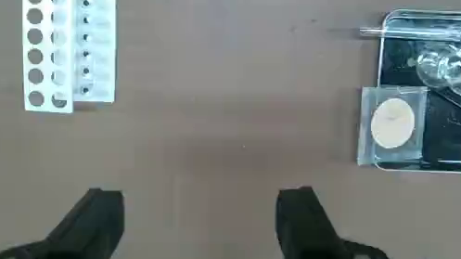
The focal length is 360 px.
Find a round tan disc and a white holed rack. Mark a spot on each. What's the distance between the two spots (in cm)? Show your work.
Round tan disc: pixel (392, 122), depth: about 57.9 cm
White holed rack: pixel (68, 33), depth: about 50.1 cm
Offset in the image plane: about 50.9 cm
Depth offset = 57.9 - 50.1 = 7.8 cm
Straight-line distance = sqrt(offset in the image plane^2 + depth offset^2) = sqrt(50.9^2 + 7.8^2) = 51.5 cm
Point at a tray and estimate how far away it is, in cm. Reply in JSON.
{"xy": [441, 23], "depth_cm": 57.4}
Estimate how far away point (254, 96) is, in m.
0.60
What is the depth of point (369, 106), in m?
0.57
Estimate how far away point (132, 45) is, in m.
0.59
